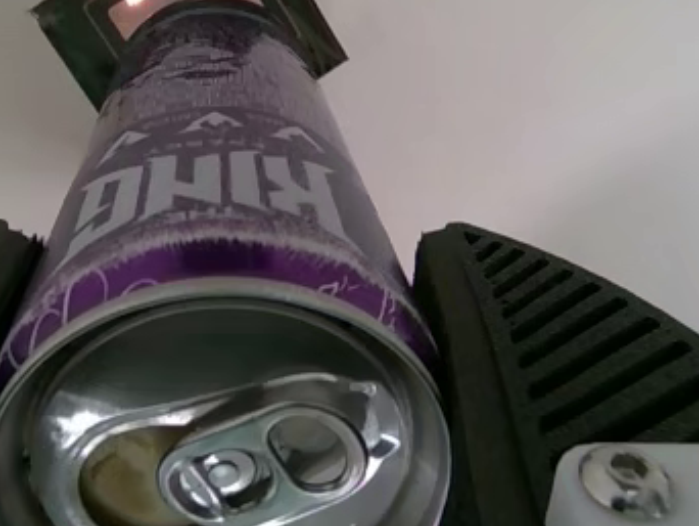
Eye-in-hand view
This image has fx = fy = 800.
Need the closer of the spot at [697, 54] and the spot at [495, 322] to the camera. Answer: the spot at [495, 322]
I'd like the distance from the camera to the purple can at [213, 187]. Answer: approx. 4.0 in
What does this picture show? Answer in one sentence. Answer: It shows a close-up of an opened purple and grey drink can between two black gripper fingers, seen from its top end.
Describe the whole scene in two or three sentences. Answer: A drink can with purple and grey sides is seen up close, with its top and pull tab facing the camera and its lettering upside down. Black gripper fingers are on either side of it, and the one on the right has ridges and a white part with a metal screw near it. Behind the can is a plain pale surface, with a dark object that has a pinkish area near the can's far end.
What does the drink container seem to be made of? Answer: Thin metal, likely aluminium.
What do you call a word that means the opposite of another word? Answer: A word that means the opposite of another is called an antonym.
